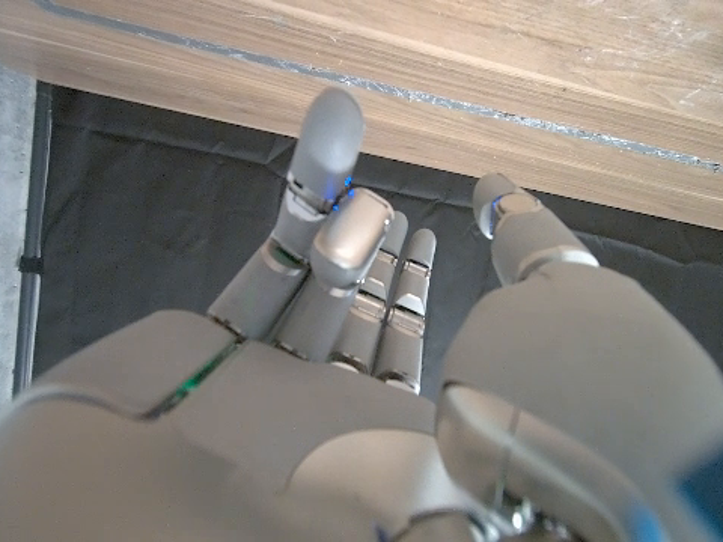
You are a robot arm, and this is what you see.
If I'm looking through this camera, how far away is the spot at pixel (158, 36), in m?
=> Depth: 0.314 meters.
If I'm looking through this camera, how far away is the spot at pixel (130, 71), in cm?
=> It's roughly 40.9 centimeters from the lens.
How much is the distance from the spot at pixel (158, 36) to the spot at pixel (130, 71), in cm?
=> Roughly 13.2 centimeters.
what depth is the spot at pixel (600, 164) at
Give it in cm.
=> Roughly 41.5 centimeters.
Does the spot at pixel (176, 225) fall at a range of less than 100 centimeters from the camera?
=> Yes
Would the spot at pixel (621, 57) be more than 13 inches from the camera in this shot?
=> No
